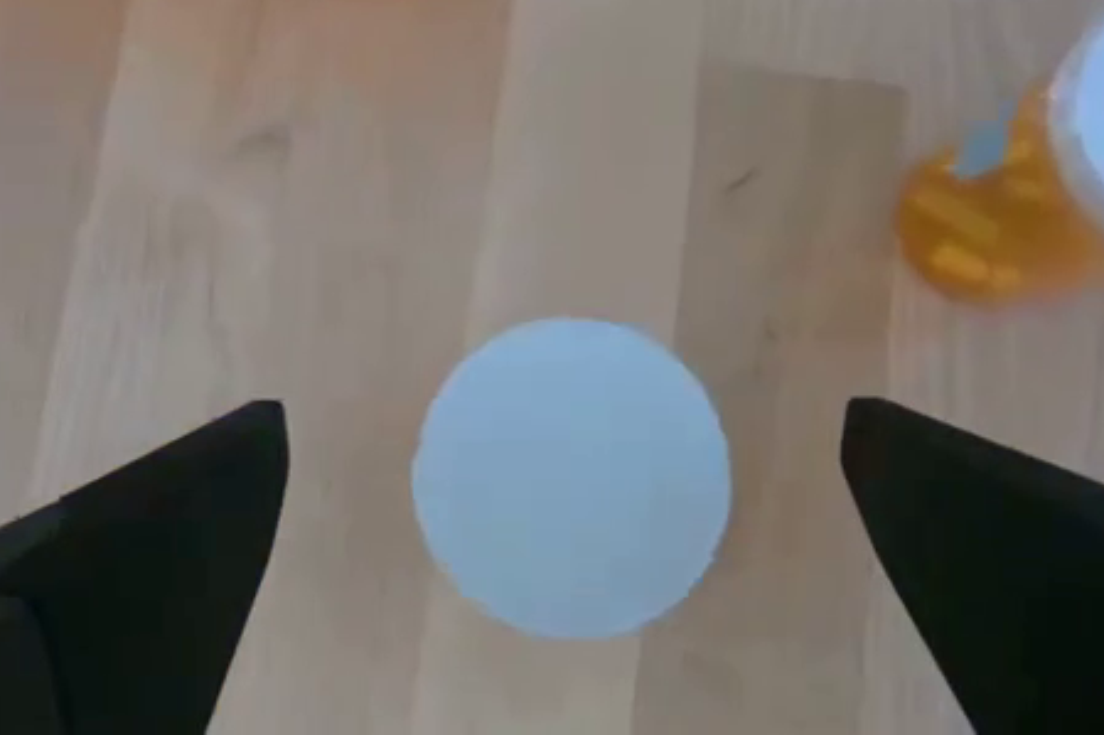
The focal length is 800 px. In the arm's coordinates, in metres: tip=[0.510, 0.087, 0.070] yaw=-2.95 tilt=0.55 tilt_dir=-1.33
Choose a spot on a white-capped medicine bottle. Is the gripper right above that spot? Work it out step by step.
White-capped medicine bottle: pixel (571, 475)
Spot straight below the gripper: (571, 439)
Offset right in the picture ~ 0.000 m
Offset up in the picture ~ -0.005 m
Picture right, in the arm's axes = (cos(yaw), sin(yaw)) = (cos(-2.95), sin(-2.95)) = (-0.982, -0.190)
Picture up, in the arm's axes = (-sin(yaw), cos(yaw)) = (0.190, -0.982)
Move = offset right * picture right + offset up * picture up = 0.000 * (-0.982, -0.190) + (-0.005) * (0.190, -0.982) = (-0.001, 0.005) m
New position = tip + move = (0.510, 0.087) + (-0.001, 0.005) = (0.509, 0.092) m
Length of the move = sqrt((-0.001)**2 + 0.005**2) = 0.005 m
Lined up (within 0.02 m)? 0.005 < 0.02, so yes
